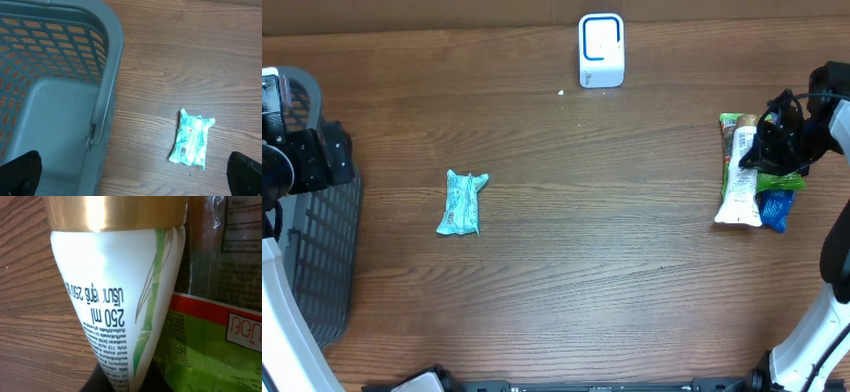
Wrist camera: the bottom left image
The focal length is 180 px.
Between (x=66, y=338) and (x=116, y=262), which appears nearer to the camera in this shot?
(x=116, y=262)

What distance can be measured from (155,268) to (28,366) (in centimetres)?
29.0

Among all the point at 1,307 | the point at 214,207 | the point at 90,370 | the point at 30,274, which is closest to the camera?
the point at 214,207

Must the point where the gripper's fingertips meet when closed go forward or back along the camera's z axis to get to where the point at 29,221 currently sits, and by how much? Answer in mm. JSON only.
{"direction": "forward", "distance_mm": 64}

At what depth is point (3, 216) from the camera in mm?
169

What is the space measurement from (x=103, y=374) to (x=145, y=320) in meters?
0.026

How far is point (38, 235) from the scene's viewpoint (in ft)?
0.526

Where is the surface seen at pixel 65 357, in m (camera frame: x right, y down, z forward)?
(-0.081, 0.079, 0.216)

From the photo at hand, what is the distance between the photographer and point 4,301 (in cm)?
22.4

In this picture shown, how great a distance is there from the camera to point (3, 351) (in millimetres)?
279

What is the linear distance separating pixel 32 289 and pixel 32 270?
0.075ft

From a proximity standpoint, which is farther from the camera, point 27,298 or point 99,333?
point 27,298

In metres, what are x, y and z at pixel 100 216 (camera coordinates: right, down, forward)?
(-0.009, -0.023, 0.052)

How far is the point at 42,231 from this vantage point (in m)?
0.157

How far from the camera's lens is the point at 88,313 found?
6.0cm

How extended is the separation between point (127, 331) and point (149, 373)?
0.066 ft

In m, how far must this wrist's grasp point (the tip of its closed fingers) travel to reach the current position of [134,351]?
0.036

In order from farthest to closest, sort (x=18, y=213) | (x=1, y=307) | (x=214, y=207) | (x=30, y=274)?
1. (x=1, y=307)
2. (x=30, y=274)
3. (x=18, y=213)
4. (x=214, y=207)

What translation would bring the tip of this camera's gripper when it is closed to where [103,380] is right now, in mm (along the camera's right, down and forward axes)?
(-7, -4, -34)

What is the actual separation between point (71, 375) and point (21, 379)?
0.433 ft

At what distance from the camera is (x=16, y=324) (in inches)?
9.16

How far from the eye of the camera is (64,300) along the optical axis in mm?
179

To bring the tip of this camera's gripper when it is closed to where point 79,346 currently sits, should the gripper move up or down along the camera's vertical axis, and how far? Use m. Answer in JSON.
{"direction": "down", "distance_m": 0.025}

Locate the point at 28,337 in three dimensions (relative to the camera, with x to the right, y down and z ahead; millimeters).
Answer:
(-137, 58, 233)

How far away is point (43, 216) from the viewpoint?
0.493 ft

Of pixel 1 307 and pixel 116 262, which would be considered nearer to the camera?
pixel 116 262

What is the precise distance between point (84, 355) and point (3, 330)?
5.71 inches
